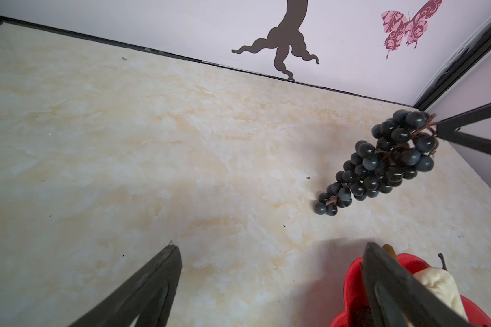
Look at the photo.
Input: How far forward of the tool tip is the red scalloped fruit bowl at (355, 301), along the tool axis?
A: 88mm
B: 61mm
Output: B
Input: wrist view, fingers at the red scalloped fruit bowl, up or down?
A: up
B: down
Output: B
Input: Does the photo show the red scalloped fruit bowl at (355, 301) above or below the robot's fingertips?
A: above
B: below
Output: B
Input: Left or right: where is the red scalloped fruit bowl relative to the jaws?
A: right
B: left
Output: A
